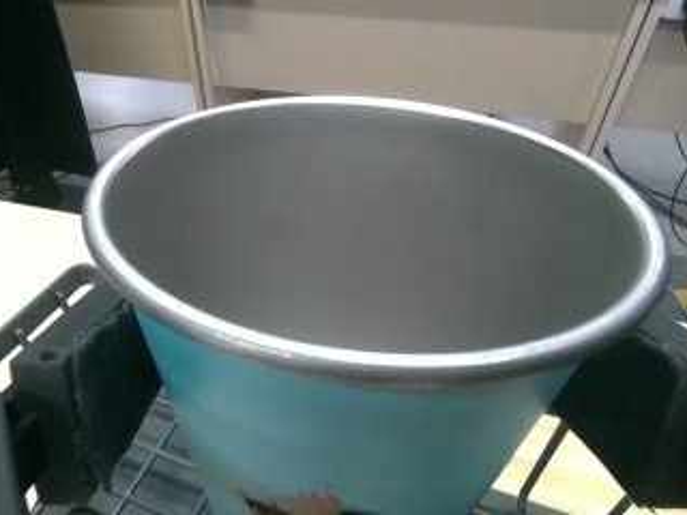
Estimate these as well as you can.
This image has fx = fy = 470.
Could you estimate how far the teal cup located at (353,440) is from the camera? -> It's roughly 0.056 meters from the lens.
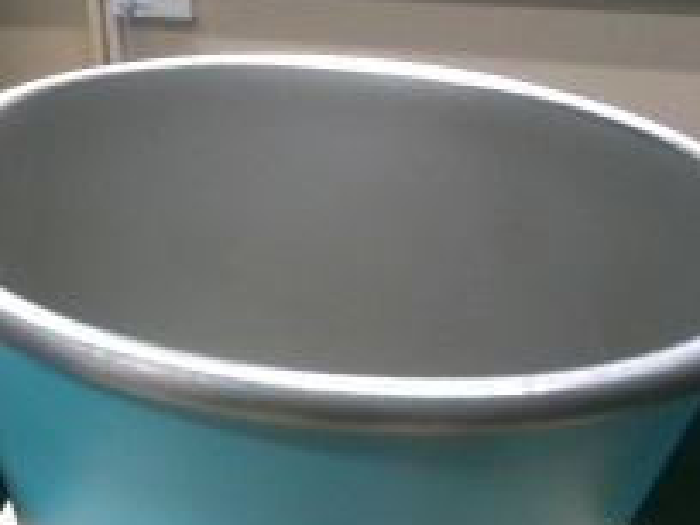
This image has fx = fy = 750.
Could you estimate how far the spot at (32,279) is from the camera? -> It's roughly 0.091 meters from the lens.
